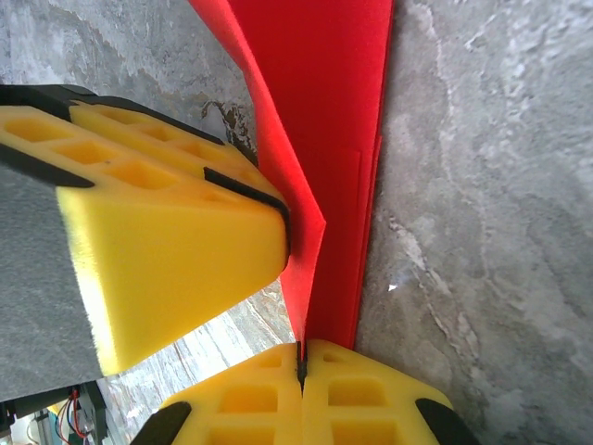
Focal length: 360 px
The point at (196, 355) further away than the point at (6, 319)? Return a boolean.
true
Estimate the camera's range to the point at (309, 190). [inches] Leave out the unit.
2.8
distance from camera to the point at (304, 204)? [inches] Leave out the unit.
3.0
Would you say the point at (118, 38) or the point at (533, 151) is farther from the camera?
point at (118, 38)
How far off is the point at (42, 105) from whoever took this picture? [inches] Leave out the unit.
3.5
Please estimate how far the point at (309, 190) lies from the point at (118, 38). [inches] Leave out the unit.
6.1
